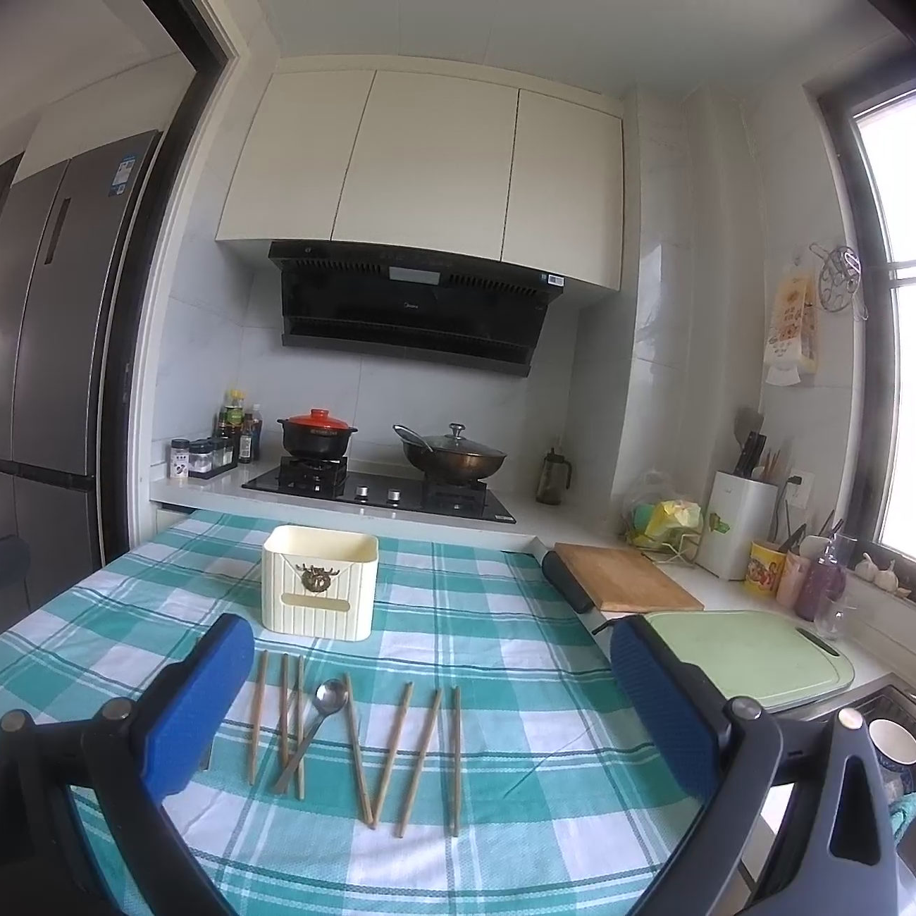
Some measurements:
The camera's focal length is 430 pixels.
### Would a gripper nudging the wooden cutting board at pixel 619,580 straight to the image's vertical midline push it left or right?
Left

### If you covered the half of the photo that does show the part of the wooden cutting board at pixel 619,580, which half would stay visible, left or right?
Left

